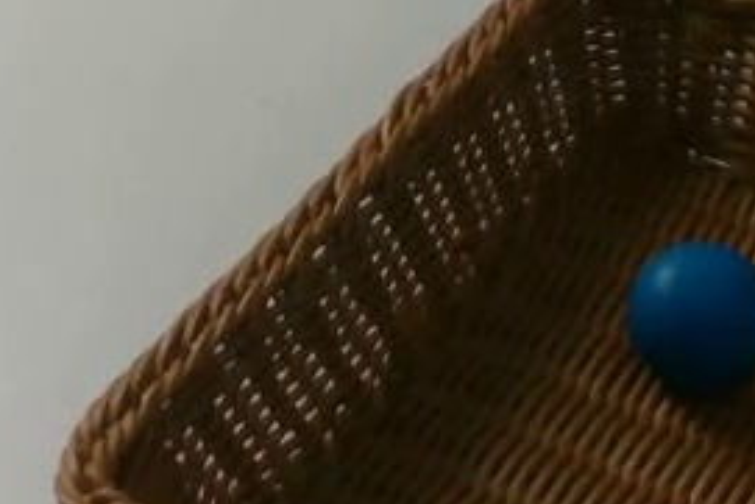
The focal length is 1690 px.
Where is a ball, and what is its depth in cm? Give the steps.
Location: (703, 313)
Opposite edges: (682, 392), (719, 244)
Size in pixels = √((719 − 682)² + (392 − 244)²) = 153 px
Real size ≈ 4.7 cm
Depth = focal length × real size / size in pixels = 1690 × 4.7 / 153 = 51.9 cm
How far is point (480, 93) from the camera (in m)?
0.554
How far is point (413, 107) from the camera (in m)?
0.534
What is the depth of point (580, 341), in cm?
54.9
